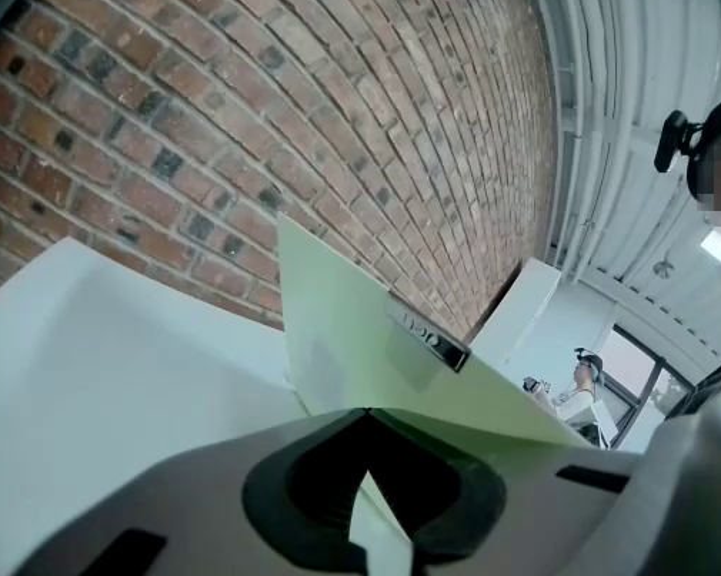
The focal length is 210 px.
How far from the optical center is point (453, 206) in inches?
26.58

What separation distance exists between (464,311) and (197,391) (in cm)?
130.1

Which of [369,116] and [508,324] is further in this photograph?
[508,324]

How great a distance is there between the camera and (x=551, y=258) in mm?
2064

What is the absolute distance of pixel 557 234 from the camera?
5.660 ft

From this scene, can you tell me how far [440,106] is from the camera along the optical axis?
0.456 meters

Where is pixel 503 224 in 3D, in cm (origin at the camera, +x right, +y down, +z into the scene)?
(74.2, -34.4, 98.2)

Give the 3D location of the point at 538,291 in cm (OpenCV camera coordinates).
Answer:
(127.7, 0.9, 127.0)

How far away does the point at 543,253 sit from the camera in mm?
1997

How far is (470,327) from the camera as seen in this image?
143.8 centimetres

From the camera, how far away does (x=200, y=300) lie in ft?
1.221

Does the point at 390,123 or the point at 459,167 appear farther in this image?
the point at 459,167

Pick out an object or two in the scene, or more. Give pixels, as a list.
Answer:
- pale green plastic folder (344, 321)
- small metal label holder (430, 337)

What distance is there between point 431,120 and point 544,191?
1387 mm

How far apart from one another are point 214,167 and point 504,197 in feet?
3.606

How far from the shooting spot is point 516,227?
1.112 metres

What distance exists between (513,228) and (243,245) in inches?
53.19

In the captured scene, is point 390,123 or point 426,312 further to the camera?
point 426,312
